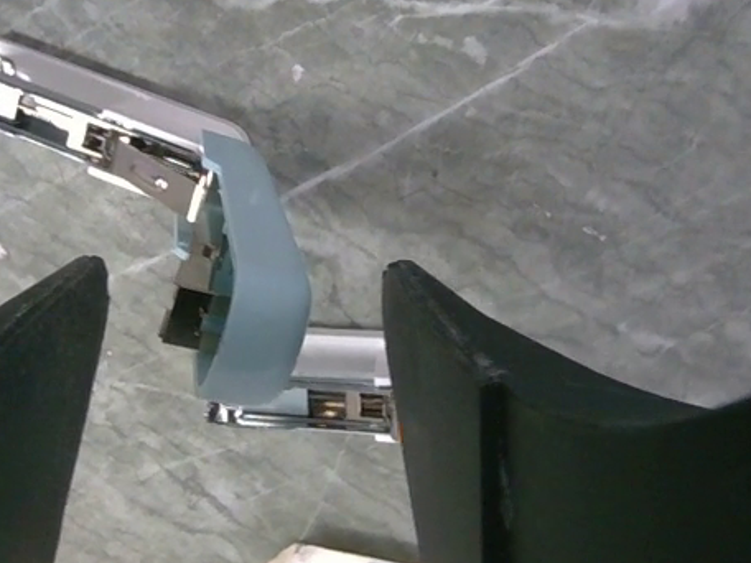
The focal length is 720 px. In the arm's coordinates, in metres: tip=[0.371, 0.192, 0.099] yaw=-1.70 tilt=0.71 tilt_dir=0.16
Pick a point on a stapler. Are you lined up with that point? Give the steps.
Stapler: at (285, 359)
Spot straight below the gripper: (243, 272)
Error right in the picture ≈ 0.013 m
Error up in the picture ≈ -0.009 m
Picture right, in the arm's axes = (cos(yaw), sin(yaw)) = (cos(-1.70), sin(-1.70)) = (-0.129, -0.992)
Picture up, in the arm's axes = (-sin(yaw), cos(yaw)) = (0.992, -0.129)
Move = error right × picture right + error up × picture up = 0.013 × (-0.129, -0.992) + (-0.009) × (0.992, -0.129) = (-0.011, -0.012) m
Goal = tip + move = (0.371, 0.192) + (-0.011, -0.012) = (0.360, 0.180) m
Length of the move = √((-0.011)² + (-0.012)²) = 0.016 m
Lined up (within 0.02 m)? 0.016 < 0.02, so yes
